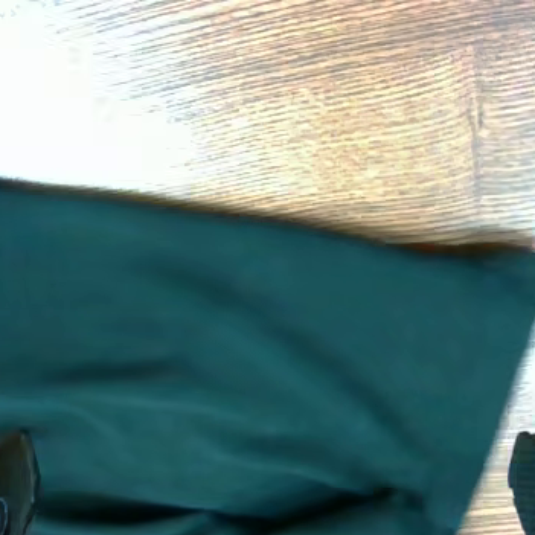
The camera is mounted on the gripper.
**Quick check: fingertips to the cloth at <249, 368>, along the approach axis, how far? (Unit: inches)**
The cloth at <249, 368> is 4.8 inches ahead.

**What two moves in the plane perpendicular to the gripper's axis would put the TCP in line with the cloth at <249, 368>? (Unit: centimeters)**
Shift 1.7 centimeters left and 6.7 centimeters down.

